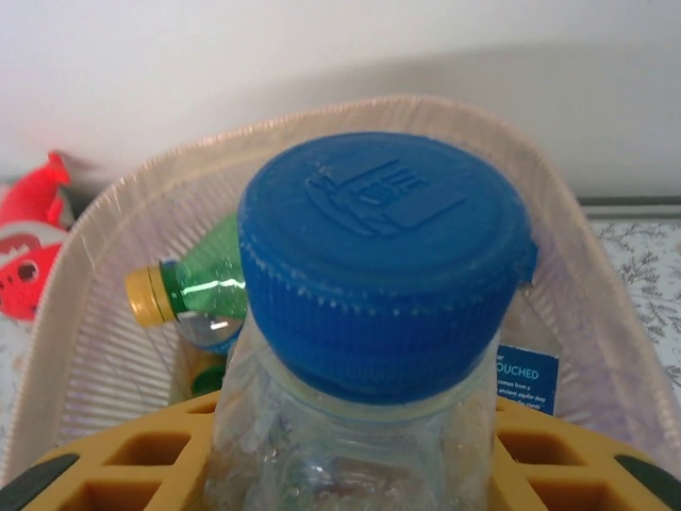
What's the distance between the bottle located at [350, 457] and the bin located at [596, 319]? 14.2 centimetres
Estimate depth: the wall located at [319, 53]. 37.0 centimetres
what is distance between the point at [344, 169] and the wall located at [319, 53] 34.3 centimetres
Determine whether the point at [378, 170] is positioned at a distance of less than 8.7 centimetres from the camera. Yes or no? yes
